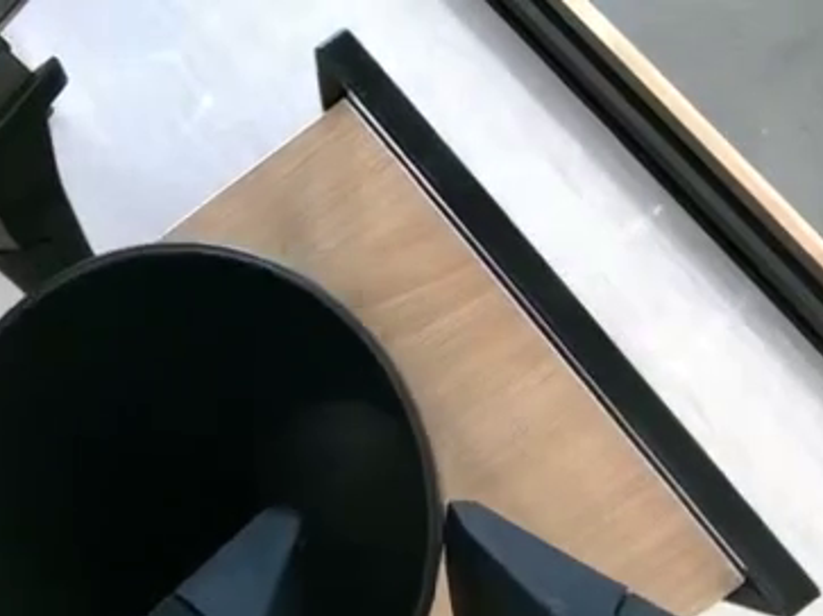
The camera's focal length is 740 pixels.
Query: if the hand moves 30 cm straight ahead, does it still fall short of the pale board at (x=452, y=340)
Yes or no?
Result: No.
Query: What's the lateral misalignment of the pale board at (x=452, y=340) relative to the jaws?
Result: Right 3.0 cm.
